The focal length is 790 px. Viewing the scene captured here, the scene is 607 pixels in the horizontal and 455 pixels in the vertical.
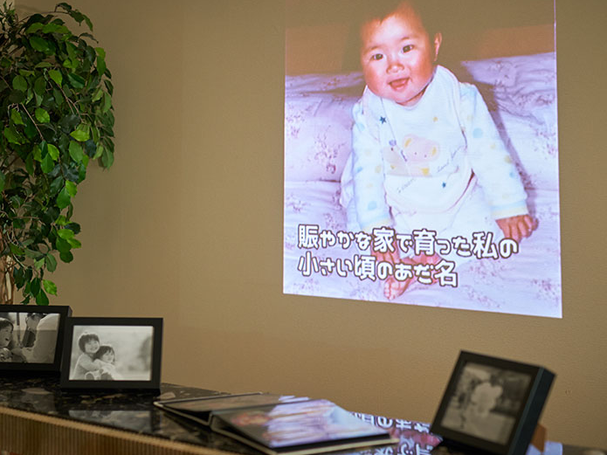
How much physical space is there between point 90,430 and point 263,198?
5.33ft

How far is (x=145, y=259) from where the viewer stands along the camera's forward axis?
11.6 feet

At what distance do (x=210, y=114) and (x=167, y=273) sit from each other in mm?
726

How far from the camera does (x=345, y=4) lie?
303 centimetres

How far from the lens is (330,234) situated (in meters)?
3.07

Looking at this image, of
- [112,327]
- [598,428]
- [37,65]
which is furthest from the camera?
[37,65]

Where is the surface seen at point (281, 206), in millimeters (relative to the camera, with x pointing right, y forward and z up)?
(-88, 3190, 84)

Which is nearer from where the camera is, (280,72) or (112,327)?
(112,327)

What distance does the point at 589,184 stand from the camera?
257 cm

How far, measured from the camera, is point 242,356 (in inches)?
129

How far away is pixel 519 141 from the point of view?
268cm

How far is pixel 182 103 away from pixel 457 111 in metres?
1.24

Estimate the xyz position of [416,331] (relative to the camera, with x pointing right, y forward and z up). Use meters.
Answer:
(0.41, 2.90, -0.38)

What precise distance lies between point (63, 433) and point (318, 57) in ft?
6.01

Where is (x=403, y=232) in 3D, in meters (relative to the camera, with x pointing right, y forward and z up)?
(0.36, 2.92, -0.02)

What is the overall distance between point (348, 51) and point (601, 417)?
156cm

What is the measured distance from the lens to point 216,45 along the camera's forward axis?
11.0 feet

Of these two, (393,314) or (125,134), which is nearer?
(393,314)

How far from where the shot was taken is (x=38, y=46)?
3.14 meters

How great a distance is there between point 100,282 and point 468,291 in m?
1.76

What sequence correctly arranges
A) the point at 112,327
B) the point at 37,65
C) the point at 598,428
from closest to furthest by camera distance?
1. the point at 112,327
2. the point at 598,428
3. the point at 37,65

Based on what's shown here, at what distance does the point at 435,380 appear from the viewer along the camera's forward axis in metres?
2.86
